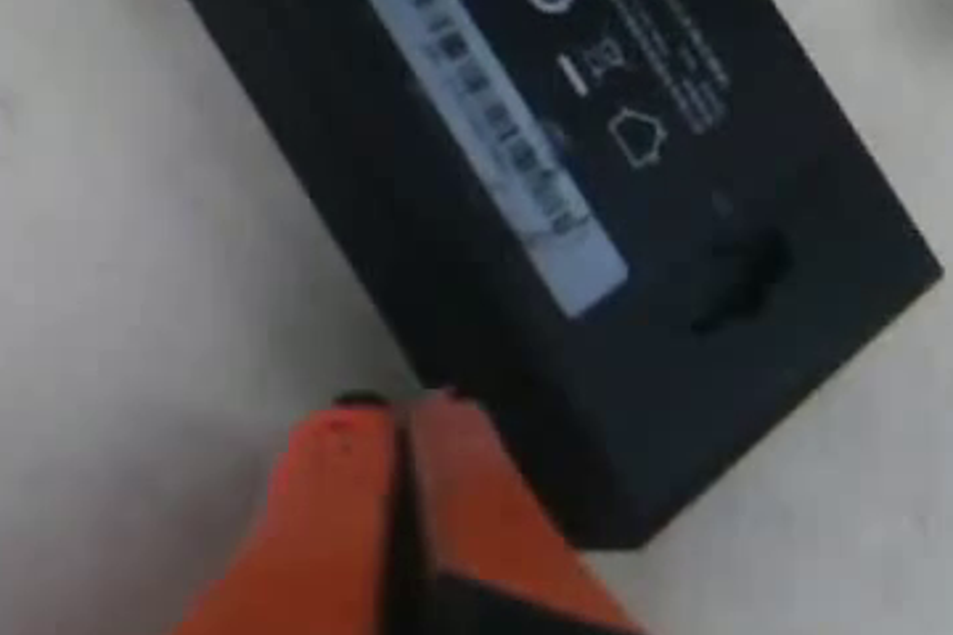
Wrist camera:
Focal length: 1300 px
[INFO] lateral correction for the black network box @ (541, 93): Right
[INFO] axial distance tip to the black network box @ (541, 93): 0.02 meters
